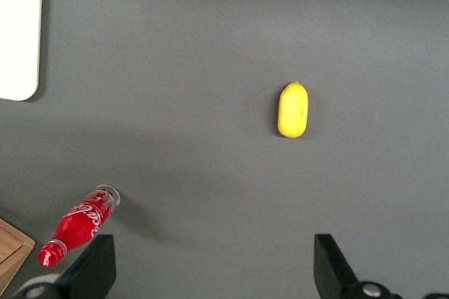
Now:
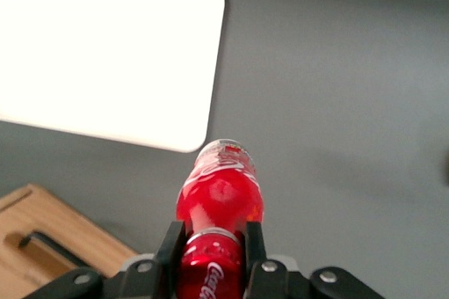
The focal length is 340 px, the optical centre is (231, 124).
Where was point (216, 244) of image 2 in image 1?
moved
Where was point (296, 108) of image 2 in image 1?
[120, 58]
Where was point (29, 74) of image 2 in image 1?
out of view
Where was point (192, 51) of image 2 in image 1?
[16, 3]
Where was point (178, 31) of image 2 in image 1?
out of view
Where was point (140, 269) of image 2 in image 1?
on the gripper
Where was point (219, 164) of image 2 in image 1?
moved
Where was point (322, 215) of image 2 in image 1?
[156, 165]
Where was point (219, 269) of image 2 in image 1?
moved
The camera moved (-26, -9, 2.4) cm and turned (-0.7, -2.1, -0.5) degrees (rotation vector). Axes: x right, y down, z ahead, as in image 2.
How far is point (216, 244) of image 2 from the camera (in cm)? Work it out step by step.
In image 1: it moved, so can't triangulate
Estimated depth ~ 13.0 cm
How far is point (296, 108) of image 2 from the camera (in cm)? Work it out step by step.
In image 1: (120, 58)
Lens distortion: small
With the camera's turn undone = (120, 58) rotated by (0.7, 2.1, 0.5) degrees = (134, 54)
Parallax in x = 134 - 296 = -162 px
Pixels from centre = 134 - 231 = -97 px
Depth = (focal length * move right - pixels from centre * move ahead) / parallax = (340 * (-26) - (-97) * 2.4) / (-162) = (-8840 - (-232.8)) / (-162) = -8607.2 / (-162) = 53.1 cm
